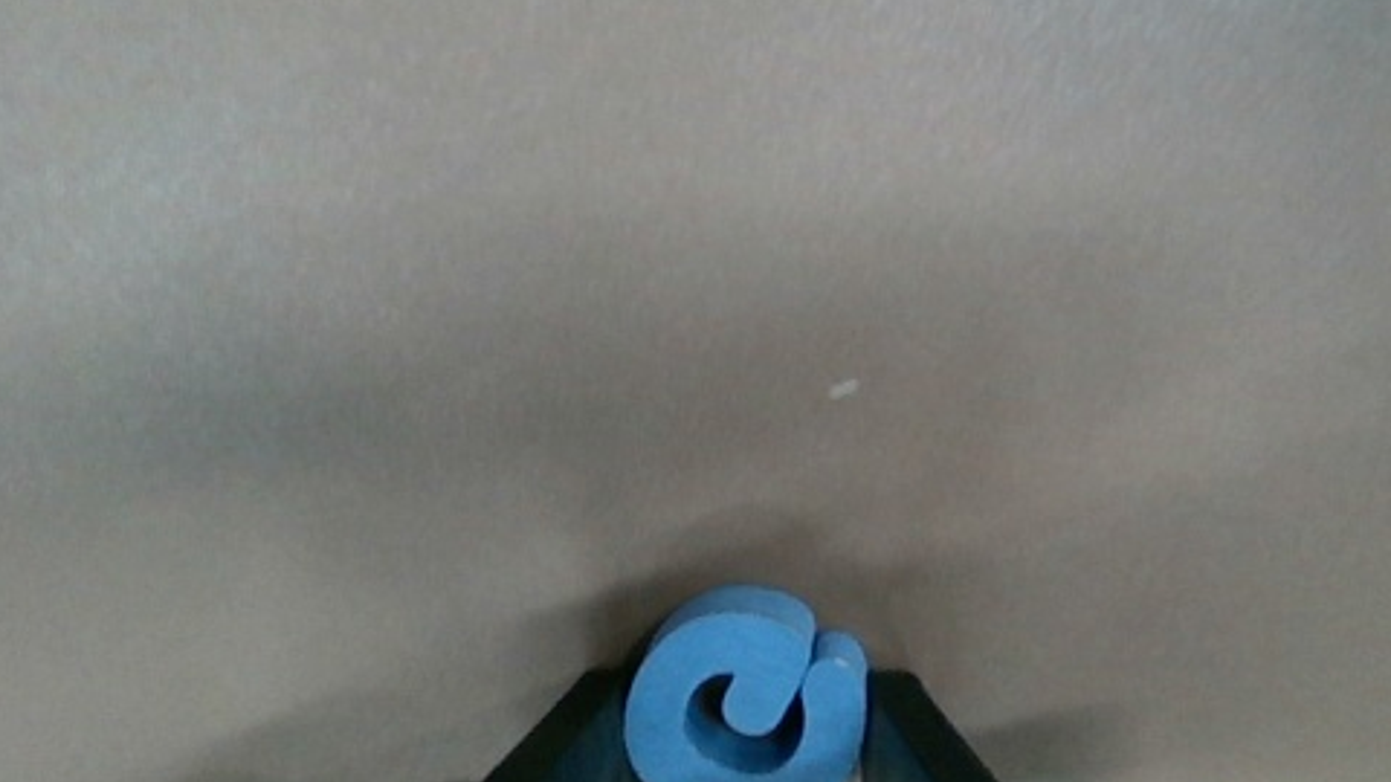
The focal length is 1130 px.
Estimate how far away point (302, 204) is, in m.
0.14
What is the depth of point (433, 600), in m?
0.15
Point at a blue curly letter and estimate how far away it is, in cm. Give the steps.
Pixel: (746, 708)
Edge pixels: (645, 659), (857, 765)
Apparent size = sqrt((857 - 645)^2 + (765 - 659)^2) = 237 px
Real size ≈ 3.1 cm
Depth = focal length * real size / apparent size = 1130 * 3.1 / 237 = 14.8 cm
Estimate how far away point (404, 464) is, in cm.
14.8
